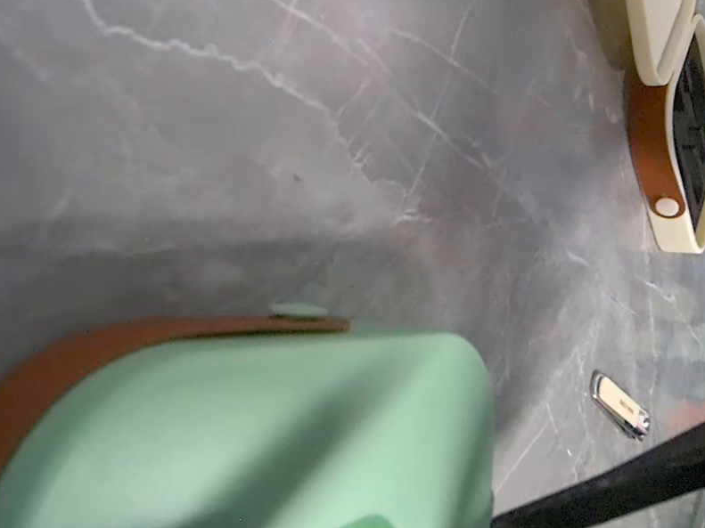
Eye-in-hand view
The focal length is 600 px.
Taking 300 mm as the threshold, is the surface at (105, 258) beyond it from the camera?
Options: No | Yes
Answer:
No
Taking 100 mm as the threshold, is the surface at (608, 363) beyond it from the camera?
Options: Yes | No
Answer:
Yes
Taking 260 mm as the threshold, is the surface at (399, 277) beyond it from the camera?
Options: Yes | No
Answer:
No
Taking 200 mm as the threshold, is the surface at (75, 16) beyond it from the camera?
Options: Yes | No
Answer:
No
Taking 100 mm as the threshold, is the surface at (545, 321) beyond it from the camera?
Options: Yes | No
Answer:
Yes
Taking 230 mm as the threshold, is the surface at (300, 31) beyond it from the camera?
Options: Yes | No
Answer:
No
